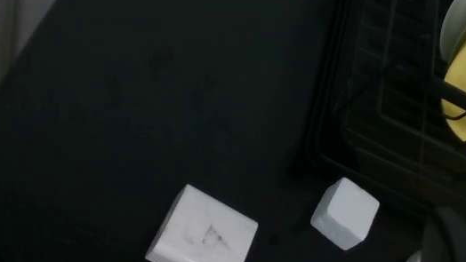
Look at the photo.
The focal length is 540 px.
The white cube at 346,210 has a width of 1.6 in.
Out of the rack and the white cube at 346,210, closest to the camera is the white cube.
